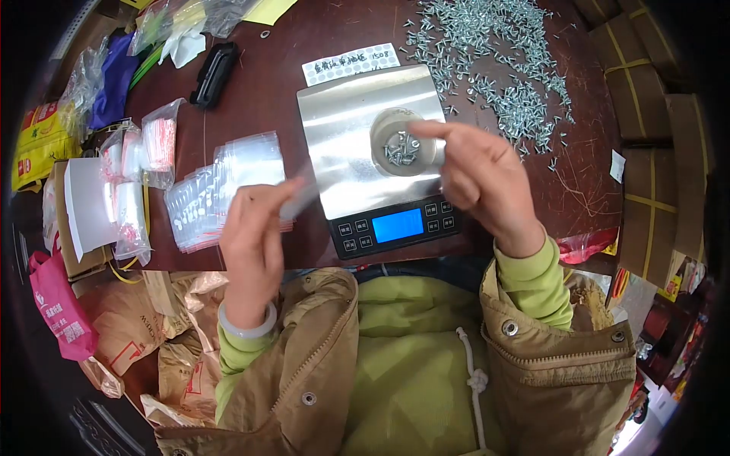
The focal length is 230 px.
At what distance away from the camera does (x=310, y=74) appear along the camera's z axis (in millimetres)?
257

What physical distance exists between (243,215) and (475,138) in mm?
183

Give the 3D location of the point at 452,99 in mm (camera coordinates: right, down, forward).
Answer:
(115, -168, 261)

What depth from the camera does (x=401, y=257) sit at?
304 mm

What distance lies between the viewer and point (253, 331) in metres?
0.219

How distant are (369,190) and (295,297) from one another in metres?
0.237

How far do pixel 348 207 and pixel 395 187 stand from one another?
0.186 ft

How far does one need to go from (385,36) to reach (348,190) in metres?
0.232

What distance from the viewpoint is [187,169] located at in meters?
0.290

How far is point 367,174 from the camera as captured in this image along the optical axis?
9.94 inches

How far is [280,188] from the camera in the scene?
174mm

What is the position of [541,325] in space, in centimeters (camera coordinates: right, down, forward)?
(15.2, 8.6, 14.5)

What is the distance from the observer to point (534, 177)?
27.8 cm

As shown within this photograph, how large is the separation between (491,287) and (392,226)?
136 millimetres

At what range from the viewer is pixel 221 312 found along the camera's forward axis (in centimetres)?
20.8

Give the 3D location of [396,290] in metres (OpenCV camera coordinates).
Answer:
(0.041, 0.085, 0.303)

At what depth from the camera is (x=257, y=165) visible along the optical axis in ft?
0.899
